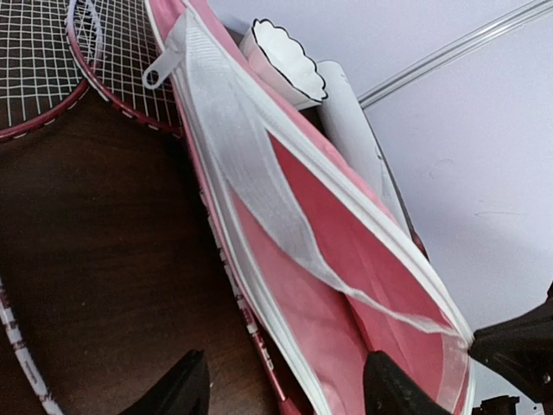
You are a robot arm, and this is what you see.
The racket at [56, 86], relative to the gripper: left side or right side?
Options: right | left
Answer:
left
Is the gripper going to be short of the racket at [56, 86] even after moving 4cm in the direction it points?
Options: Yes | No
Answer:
Yes
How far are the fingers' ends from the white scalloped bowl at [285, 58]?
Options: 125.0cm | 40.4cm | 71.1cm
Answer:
40.4cm
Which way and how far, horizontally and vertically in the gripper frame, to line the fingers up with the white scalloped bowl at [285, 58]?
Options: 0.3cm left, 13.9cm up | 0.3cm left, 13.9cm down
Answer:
0.3cm left, 13.9cm up
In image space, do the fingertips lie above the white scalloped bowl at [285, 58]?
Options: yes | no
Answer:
no
